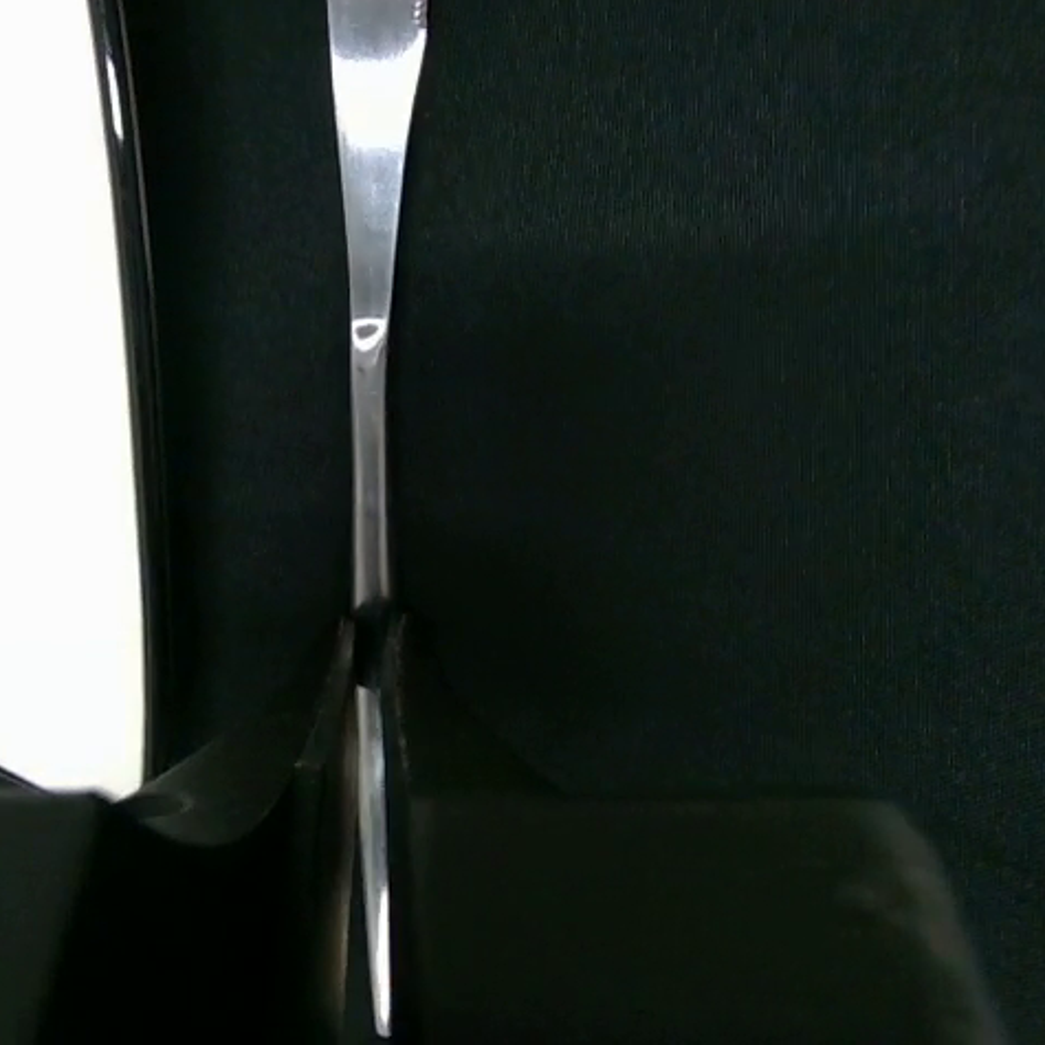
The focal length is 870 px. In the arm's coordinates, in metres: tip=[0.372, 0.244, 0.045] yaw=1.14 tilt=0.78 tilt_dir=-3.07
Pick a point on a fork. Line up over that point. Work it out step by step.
Fork: pixel (375, 23)
Where the gripper would land: (384, 630)
Gap right in the image ~ 0.005 m
Gap up in the image ~ 0.094 m
Image right, in the arm's axes = (cos(yaw), sin(yaw)) = (cos(1.14), sin(1.14)) = (0.418, 0.909)
Image up, in the arm's axes = (-sin(yaw), cos(yaw)) = (-0.909, 0.418)
Move = gap right * image right + gap up * image up = 0.005 * (0.418, 0.909) + 0.094 * (-0.909, 0.418) = (-0.083, 0.044) m
Target = tip + move = (0.372, 0.244) + (-0.083, 0.044) = (0.289, 0.288) m
Length of the move = sqrt((-0.083)**2 + 0.044**2) = 0.094 m
Lined up already (within 0.02 m)? 0.094 >= 0.02, so no
